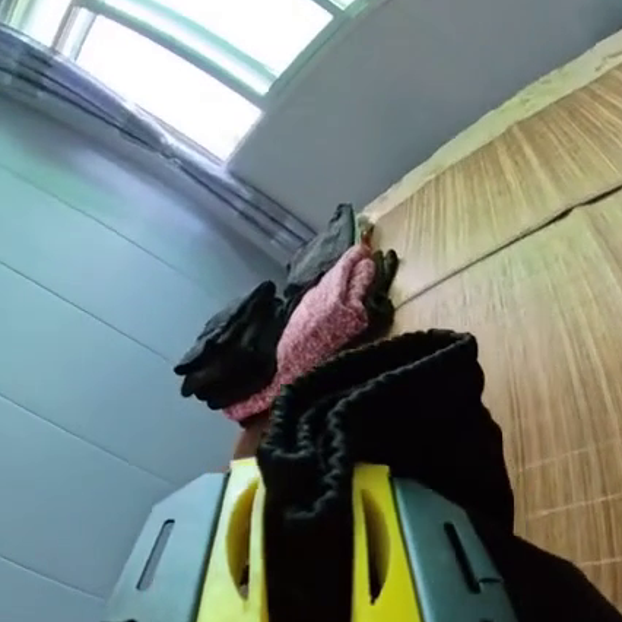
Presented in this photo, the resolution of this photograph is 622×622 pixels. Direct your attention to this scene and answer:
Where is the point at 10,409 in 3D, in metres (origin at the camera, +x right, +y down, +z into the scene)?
(-1.333, 0.315, 1.523)

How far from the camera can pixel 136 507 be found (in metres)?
1.769

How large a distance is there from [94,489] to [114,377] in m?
0.624

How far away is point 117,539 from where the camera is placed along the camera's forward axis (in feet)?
5.259

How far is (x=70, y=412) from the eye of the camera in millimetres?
1753

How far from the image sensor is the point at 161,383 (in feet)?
7.506

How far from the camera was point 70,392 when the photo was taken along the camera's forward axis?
1.806 m

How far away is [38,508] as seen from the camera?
1.392 metres

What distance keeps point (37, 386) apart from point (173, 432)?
31.86 inches

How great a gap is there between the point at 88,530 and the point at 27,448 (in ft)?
1.539

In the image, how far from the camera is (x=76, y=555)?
1403 mm

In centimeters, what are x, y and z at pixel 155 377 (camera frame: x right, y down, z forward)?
(-89.7, 33.8, 227.5)

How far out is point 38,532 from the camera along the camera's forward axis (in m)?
1.335

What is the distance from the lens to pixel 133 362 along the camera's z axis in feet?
7.233

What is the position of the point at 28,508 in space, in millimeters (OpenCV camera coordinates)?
(-1223, 716, 1354)
